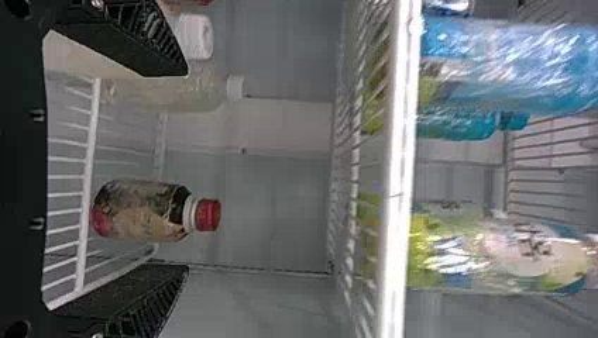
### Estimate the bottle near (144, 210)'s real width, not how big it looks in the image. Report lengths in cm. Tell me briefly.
In reality, the bottle near (144, 210) is 6.5 cm wide.

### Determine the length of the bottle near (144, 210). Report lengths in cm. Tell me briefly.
Measured end to end, the bottle near (144, 210) is approximately 13.1 cm.

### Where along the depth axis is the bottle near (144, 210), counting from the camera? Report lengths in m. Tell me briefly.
The depth of the bottle near (144, 210) is 0.322 m.

